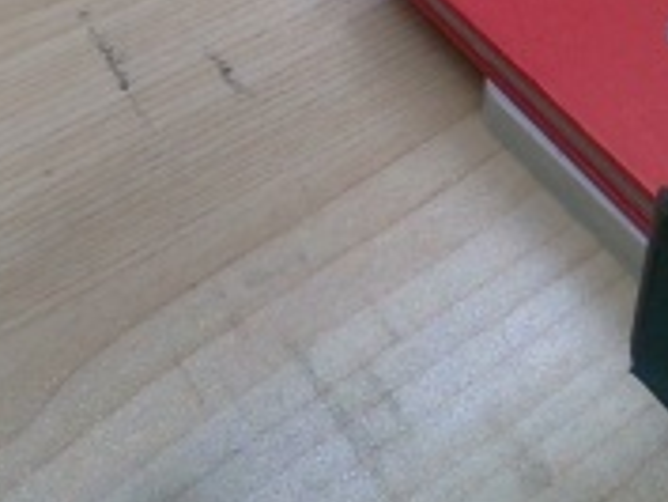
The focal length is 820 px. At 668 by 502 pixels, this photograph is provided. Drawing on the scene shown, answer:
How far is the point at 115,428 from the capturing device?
143 mm

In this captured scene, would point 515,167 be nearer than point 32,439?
No

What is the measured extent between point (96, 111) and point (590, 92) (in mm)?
101

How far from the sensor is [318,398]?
145 millimetres

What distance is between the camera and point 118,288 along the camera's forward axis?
0.16 meters

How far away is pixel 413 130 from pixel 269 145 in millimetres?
29

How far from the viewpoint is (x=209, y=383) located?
146 millimetres

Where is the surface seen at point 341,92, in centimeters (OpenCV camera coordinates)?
(0.1, -3.4, 17.6)

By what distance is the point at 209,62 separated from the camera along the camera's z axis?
0.18m

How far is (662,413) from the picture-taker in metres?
0.14

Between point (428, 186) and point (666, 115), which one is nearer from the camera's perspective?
point (666, 115)

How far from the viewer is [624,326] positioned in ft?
0.49

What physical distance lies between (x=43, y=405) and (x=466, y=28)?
0.347 ft

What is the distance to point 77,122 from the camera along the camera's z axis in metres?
0.17

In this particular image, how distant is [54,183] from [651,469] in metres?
0.12

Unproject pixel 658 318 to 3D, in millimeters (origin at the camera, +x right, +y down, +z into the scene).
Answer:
(36, 7, 99)

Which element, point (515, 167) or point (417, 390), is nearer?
point (417, 390)

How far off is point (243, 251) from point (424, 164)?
0.04 metres

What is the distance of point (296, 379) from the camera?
146 mm

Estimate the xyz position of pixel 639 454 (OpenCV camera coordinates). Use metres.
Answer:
(0.047, 0.032, 0.139)
